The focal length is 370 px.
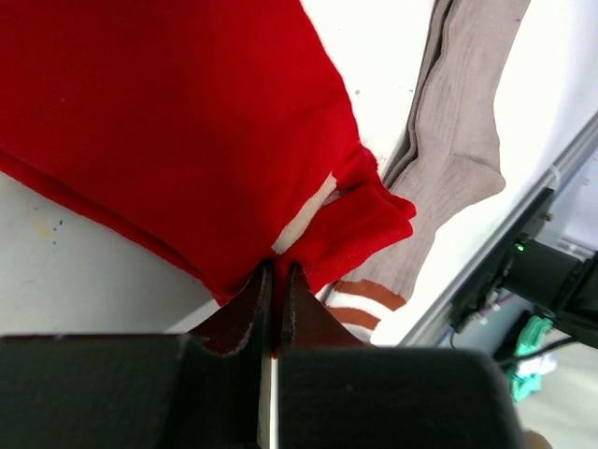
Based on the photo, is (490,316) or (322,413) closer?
(322,413)

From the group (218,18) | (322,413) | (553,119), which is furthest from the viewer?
(553,119)

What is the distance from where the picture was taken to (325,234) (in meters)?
0.143

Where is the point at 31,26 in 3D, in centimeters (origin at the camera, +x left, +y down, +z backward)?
(5.3, -4.0, -7.2)

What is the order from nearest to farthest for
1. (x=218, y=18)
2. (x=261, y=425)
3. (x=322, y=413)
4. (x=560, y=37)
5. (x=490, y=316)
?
(x=322, y=413) → (x=261, y=425) → (x=218, y=18) → (x=560, y=37) → (x=490, y=316)

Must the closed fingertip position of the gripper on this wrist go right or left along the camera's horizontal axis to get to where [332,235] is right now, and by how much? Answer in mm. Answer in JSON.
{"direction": "right", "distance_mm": 19}

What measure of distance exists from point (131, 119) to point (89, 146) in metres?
0.012

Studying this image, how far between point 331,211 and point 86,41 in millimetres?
95

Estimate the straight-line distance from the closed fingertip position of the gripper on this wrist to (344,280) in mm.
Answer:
51

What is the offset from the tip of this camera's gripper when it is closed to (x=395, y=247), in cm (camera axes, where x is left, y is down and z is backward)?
(-6.4, -0.6, -6.7)

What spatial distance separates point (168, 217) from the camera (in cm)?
10.8

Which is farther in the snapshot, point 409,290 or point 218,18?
point 409,290

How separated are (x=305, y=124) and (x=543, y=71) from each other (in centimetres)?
25.5

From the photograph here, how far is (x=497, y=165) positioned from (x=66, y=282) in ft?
0.791

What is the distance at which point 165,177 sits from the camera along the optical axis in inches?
4.04

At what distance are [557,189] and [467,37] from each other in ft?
1.258

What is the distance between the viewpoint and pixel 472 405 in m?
0.030

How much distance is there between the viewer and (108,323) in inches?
4.62

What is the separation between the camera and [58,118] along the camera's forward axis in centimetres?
8.1

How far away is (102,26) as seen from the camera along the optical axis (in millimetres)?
79

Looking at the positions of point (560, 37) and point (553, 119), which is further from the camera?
point (553, 119)

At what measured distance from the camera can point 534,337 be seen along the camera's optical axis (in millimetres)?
667

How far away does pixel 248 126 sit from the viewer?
112 millimetres

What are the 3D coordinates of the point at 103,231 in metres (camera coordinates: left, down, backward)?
(0.056, 0.001, -0.104)

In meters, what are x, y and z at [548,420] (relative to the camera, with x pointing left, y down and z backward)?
(-0.506, 0.389, -0.728)

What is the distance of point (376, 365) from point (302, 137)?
0.102m

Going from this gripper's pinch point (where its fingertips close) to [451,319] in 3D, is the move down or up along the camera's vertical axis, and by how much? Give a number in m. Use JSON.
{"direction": "down", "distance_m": 0.079}
